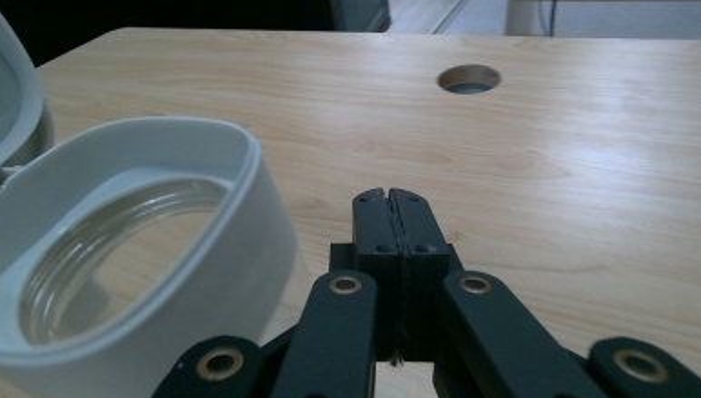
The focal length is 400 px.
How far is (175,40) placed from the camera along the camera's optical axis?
1.675 feet

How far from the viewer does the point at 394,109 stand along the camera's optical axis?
30.1 cm

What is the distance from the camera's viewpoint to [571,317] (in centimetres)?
16.1

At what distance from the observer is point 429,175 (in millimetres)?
239

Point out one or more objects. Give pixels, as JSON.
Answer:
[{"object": "collar", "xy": [244, 209]}]

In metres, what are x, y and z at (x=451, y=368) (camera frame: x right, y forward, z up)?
(0.019, 0.073, -0.032)

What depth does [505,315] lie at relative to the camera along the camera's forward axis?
63 millimetres

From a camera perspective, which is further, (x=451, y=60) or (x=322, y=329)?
(x=451, y=60)

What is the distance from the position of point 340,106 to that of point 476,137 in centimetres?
11.3

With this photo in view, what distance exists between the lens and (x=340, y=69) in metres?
0.367

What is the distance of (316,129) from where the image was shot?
29.8 cm

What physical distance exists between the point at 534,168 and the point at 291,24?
134.9 cm

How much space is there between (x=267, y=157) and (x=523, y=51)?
23.4 cm

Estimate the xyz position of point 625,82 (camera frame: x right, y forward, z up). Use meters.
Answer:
(0.195, 0.276, 0.083)

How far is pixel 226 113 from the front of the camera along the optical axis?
13.45 inches

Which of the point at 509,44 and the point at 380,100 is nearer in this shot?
the point at 380,100

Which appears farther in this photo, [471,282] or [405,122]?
[405,122]

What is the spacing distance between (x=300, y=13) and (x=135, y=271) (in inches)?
53.01
